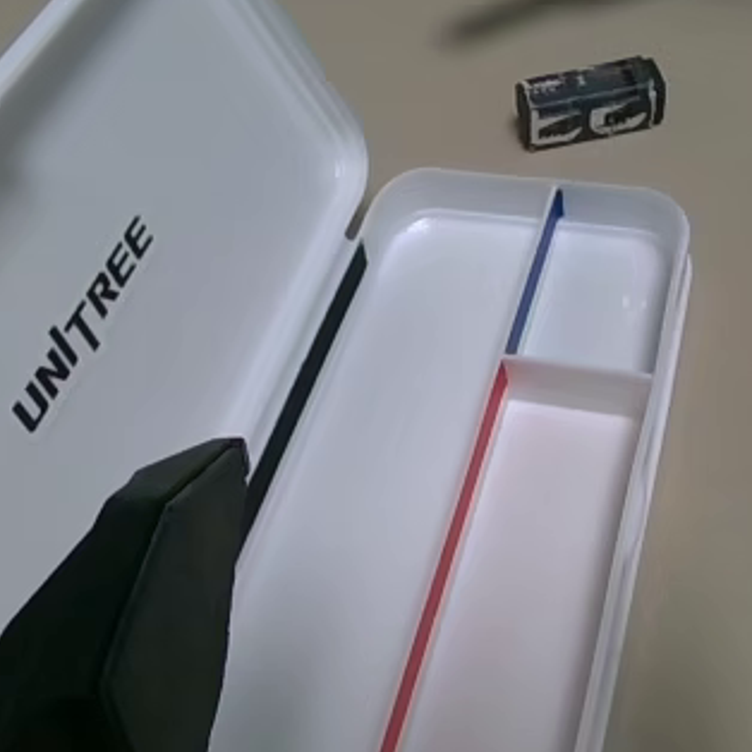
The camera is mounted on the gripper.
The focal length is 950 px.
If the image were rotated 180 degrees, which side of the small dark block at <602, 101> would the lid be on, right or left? Right.
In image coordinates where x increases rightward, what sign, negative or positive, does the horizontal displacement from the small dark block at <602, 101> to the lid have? Negative.
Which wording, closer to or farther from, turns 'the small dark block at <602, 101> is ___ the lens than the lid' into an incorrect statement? Closer to.
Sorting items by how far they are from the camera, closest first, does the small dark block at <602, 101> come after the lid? Yes.
